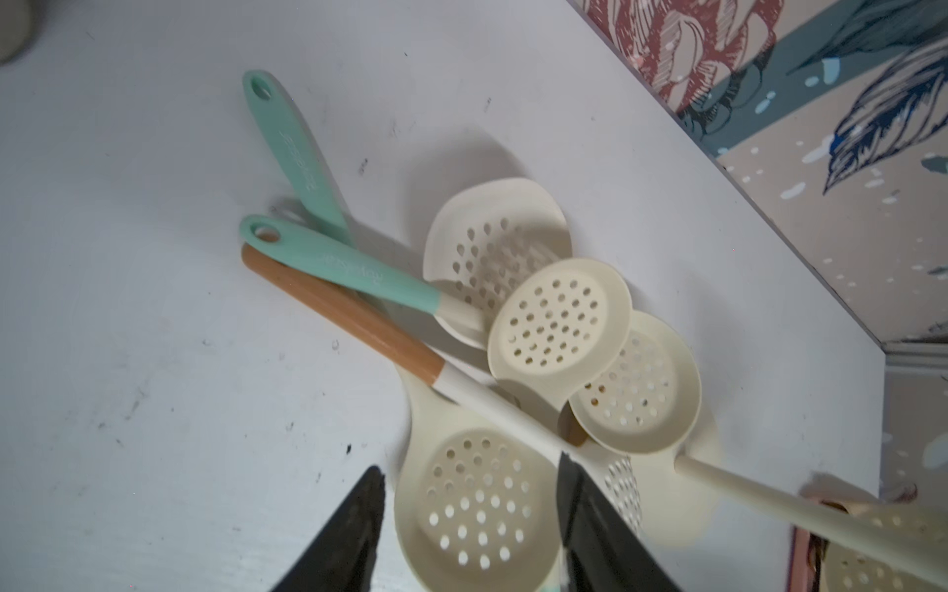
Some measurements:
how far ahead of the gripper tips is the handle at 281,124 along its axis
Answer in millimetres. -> 154 mm.
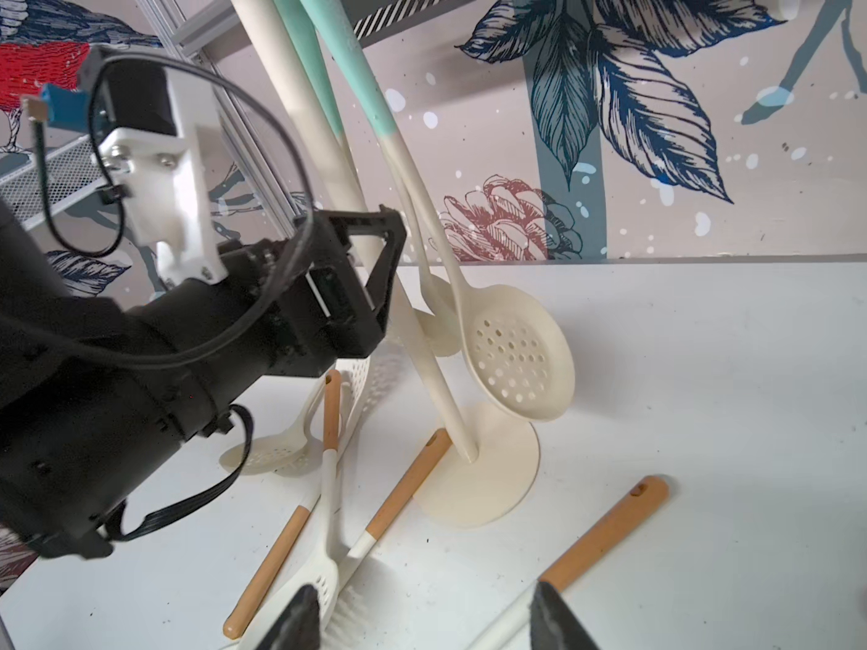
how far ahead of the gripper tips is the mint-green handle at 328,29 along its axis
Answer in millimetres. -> 198 mm.
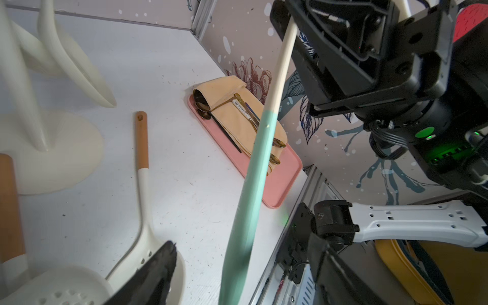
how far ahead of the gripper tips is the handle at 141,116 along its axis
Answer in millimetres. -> 286 mm.
